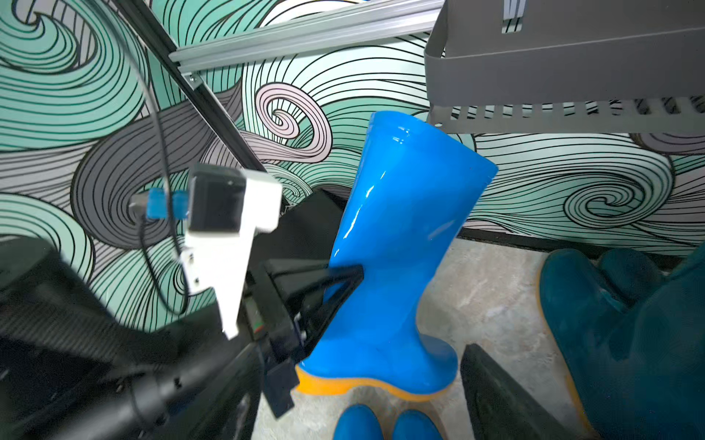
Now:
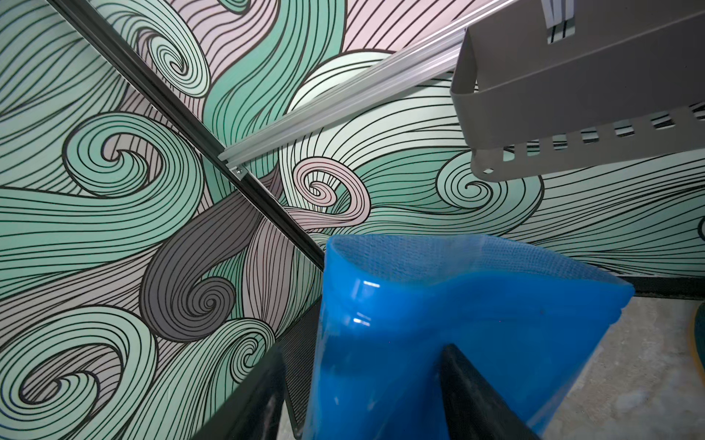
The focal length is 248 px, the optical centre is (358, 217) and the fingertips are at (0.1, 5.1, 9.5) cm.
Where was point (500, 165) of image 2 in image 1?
[448, 121]
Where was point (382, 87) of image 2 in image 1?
[363, 29]
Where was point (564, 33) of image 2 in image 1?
[515, 27]
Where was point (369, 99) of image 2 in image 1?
[349, 37]
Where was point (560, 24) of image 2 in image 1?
[514, 19]
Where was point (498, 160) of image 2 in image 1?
[447, 117]
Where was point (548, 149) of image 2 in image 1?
[481, 115]
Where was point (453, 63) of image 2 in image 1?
[430, 25]
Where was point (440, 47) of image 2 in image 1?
[419, 7]
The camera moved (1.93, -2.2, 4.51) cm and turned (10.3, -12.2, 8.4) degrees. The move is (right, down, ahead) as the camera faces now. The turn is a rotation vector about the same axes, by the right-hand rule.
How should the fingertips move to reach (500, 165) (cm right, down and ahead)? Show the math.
In image 1: (448, 121)
Lens distortion: small, but non-square pixels can throw off triangulation
Estimated depth ≈ 16.8 cm
Right of the camera ≈ 9.6 cm
Down from the camera ≈ -3.3 cm
From the fingertips = (right, down, depth) - fingertips = (9.6, -3.3, 16.8) - (0.1, 5.1, 9.5) = (9.5, -8.4, 7.3) cm
Between the fingers? no
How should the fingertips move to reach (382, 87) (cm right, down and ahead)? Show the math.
In image 1: (363, 29)
Lens distortion: small, but non-square pixels can throw off triangulation
Estimated depth ≈ 27.9 cm
Right of the camera ≈ 2.7 cm
Down from the camera ≈ -13.7 cm
From the fingertips = (right, down, depth) - fingertips = (2.7, -13.7, 27.9) - (0.1, 5.1, 9.5) = (2.6, -18.8, 18.4) cm
Between the fingers? no
